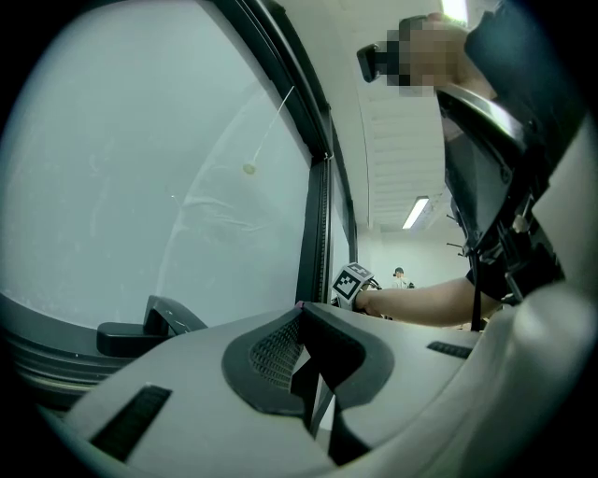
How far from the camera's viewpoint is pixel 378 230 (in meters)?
2.921

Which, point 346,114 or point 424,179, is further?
point 424,179

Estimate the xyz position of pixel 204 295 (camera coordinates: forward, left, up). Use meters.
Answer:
(0.178, 0.142, -0.084)

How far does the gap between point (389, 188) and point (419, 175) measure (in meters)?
0.548

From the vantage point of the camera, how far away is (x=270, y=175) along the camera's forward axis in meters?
0.358

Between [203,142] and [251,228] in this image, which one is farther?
[251,228]

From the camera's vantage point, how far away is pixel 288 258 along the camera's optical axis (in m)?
0.421

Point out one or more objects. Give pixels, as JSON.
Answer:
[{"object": "dark window handle", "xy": [141, 327]}]

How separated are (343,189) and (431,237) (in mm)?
2532

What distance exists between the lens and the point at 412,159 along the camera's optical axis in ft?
5.111

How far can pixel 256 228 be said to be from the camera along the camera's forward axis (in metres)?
0.302

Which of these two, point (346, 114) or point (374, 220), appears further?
point (374, 220)

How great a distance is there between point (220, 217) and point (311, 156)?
65.1cm

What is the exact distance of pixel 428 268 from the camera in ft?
7.906

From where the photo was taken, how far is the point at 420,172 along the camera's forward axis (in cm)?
171.4

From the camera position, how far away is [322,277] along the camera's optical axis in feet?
1.455

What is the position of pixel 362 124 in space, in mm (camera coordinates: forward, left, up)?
(1245, -696, 1285)

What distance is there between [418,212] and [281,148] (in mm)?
2645
